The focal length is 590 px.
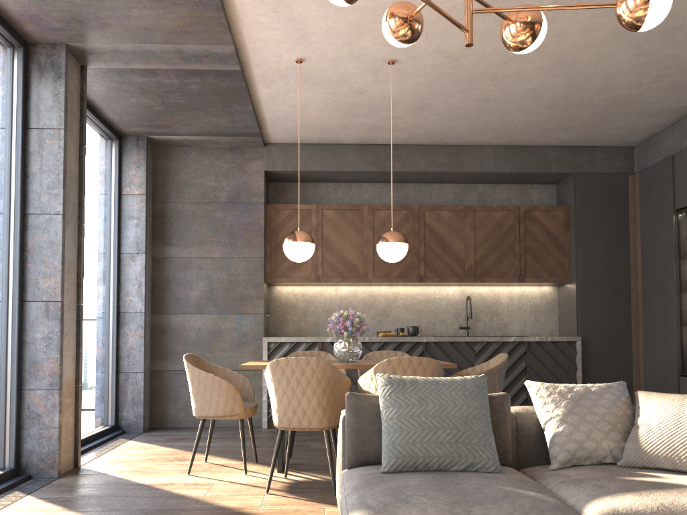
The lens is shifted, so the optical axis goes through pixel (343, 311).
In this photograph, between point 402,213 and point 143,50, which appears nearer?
point 143,50

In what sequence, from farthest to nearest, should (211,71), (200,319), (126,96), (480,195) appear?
(480,195), (200,319), (126,96), (211,71)

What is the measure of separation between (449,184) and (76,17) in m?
4.35

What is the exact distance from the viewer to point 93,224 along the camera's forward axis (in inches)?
213

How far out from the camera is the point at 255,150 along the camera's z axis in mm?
6407

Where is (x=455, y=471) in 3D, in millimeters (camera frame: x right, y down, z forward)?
(473, 678, 2510)

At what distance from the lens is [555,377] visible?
633cm

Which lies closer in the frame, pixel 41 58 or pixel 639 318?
pixel 41 58

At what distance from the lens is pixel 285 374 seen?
3574mm

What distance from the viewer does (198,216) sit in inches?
250

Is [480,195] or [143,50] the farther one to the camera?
[480,195]

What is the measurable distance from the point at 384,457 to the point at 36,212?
3.05 m

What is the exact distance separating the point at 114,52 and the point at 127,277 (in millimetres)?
2344

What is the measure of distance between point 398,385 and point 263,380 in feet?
12.0

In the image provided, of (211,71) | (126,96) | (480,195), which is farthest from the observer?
(480,195)

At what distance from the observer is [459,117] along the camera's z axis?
567 cm

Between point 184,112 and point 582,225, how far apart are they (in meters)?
4.30

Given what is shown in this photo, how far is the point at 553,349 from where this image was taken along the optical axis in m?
6.35

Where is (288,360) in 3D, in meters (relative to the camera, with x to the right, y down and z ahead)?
(-0.33, 0.29, 3.56)

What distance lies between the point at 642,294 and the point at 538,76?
2866 mm

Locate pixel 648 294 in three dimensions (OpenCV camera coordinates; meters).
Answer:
(3.22, -0.18, 6.26)

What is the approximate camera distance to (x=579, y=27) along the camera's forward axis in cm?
402

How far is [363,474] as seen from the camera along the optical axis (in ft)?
8.34
